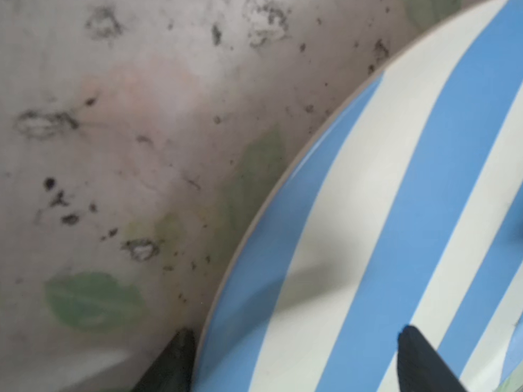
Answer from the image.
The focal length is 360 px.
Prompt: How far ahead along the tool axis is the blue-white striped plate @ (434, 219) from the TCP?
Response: about 33 millimeters

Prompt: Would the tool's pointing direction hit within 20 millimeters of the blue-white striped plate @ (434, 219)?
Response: no

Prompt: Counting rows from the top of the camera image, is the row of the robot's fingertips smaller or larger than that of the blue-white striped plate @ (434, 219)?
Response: larger

